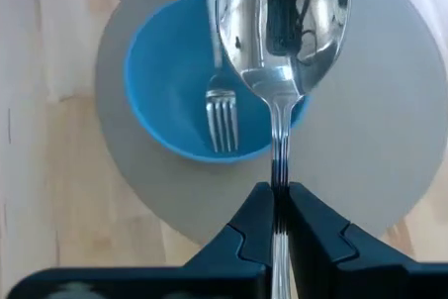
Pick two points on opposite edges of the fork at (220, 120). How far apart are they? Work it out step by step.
Actual size ~ 2.7 cm
Edges: (208, 121), (236, 119)
Size in pixels = sqrt((236 - 208)**2 + (121 - 119)**2) = 28 px
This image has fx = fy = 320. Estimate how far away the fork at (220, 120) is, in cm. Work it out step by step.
Distance = focal length * actual size / size in pixels = 320 * 2.7 / 28 = 30.9 cm
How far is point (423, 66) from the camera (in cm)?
36.8
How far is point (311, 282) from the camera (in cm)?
7.7
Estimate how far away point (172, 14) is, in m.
0.271
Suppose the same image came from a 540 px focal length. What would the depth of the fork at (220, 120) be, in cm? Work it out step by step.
Distance = focal length * actual size / size in pixels = 540 * 2.7 / 28 = 52.1 cm
